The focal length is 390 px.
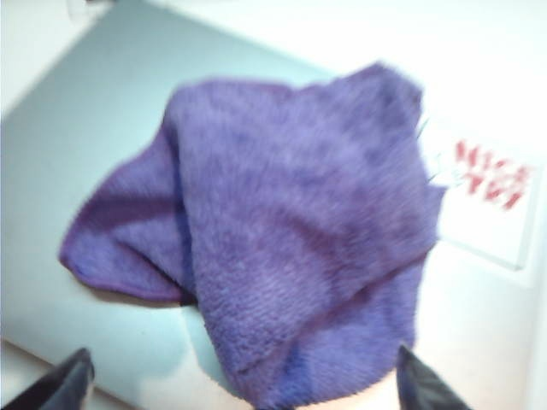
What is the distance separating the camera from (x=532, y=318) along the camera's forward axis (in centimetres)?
20.6

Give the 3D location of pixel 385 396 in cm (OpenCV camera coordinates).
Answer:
(5.0, 9.1, 18.6)

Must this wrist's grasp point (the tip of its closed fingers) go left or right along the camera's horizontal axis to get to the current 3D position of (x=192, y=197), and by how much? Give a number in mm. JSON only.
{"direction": "left", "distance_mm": 27}

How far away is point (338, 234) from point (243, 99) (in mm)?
85

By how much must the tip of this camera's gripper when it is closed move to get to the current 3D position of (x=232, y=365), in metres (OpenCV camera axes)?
(-0.007, 0.017, 0.040)

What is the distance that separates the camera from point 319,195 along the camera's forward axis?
0.160 metres

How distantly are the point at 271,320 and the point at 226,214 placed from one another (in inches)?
1.70

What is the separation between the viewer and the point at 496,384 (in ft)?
0.627

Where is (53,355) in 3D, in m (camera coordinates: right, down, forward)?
(-0.108, 0.071, 0.185)

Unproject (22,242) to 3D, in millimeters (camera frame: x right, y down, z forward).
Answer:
(-135, 19, 203)

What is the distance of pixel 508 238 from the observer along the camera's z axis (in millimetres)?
223

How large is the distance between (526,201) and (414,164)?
96 mm

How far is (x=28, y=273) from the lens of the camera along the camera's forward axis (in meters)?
0.197

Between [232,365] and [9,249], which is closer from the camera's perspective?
[232,365]

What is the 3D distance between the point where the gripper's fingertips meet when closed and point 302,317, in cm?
6.0

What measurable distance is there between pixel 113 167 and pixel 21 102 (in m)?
0.076

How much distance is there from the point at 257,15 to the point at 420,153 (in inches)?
7.72

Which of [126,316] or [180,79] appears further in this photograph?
[180,79]

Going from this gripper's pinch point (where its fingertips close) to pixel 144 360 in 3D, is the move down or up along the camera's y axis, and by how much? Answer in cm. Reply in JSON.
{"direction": "down", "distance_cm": 3.5}

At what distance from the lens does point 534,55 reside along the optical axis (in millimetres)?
316

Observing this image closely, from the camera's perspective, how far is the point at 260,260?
0.474 feet

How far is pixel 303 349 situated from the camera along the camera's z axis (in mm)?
168

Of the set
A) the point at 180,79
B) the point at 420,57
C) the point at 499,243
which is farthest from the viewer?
the point at 420,57

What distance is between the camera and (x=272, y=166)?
160 millimetres

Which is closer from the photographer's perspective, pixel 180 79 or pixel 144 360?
pixel 144 360

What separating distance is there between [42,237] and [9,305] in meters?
0.036

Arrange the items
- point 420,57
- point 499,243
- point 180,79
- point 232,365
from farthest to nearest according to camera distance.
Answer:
point 420,57 → point 180,79 → point 499,243 → point 232,365
